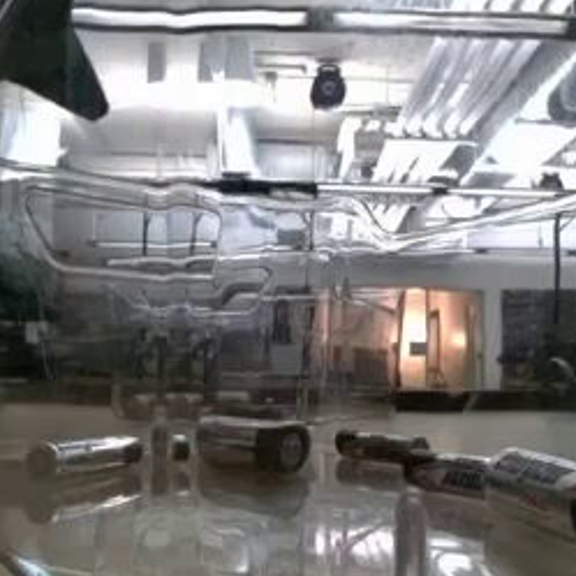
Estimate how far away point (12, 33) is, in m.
0.435
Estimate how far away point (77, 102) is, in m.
0.468
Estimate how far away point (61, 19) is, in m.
0.454
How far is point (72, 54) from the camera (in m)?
0.460
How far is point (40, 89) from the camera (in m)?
0.469
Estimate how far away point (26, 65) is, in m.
0.451
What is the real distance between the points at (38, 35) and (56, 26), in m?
0.013
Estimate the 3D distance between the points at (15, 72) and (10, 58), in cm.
0.8
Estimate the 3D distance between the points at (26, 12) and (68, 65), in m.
0.039
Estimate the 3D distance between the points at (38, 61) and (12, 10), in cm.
3.2
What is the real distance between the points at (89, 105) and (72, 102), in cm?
1.0
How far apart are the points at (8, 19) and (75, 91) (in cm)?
5.6
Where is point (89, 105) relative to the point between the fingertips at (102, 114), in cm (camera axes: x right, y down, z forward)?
-0.6, -0.3, -1.0
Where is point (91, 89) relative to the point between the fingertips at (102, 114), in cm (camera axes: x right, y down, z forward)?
-0.5, -1.3, -0.9
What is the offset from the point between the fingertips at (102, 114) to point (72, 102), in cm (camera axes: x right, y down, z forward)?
-1.7, -0.5, -0.9
